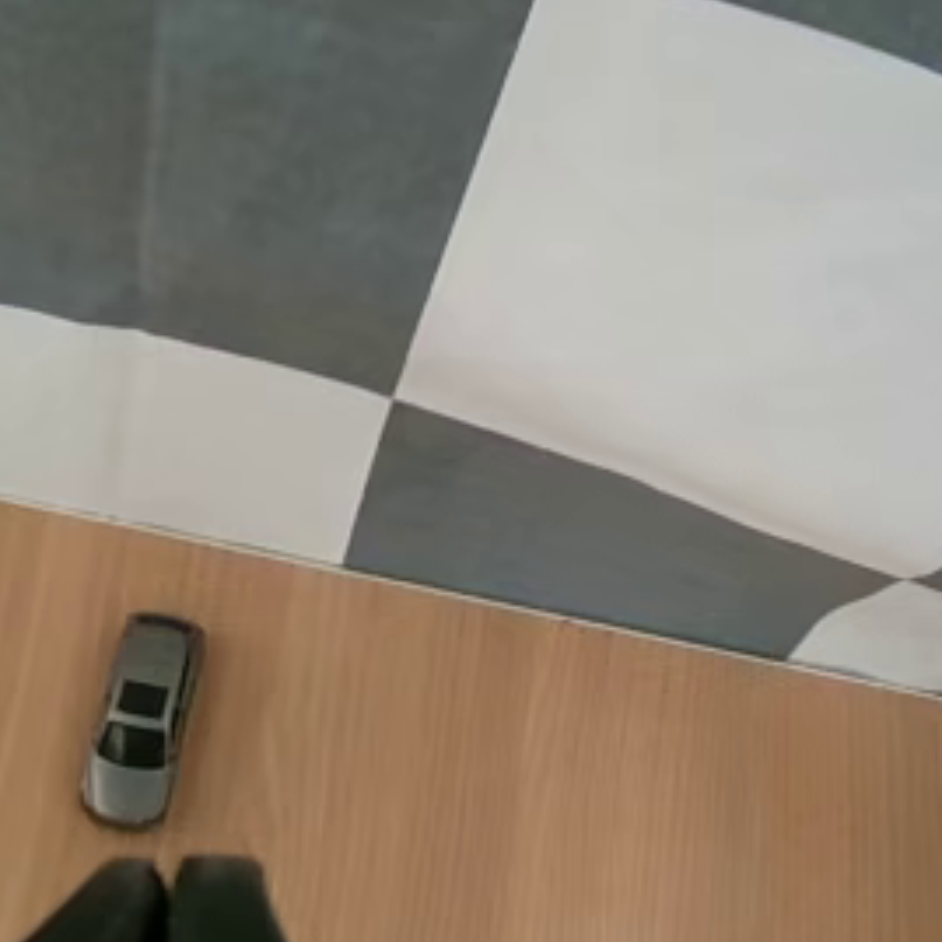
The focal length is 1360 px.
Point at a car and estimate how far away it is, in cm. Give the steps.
Position in the image: (162, 649)
Edges: (116, 826), (168, 619)
Span in the image = sqrt((168 - 116)**2 + (826 - 619)**2) = 213 px
Physical span ~ 6.4 cm
Depth = focal length * physical span / span in the image = 1360 * 6.4 / 213 = 40.9 cm
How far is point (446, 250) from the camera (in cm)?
32.8
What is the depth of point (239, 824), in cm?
41.7
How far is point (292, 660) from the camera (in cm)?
43.9
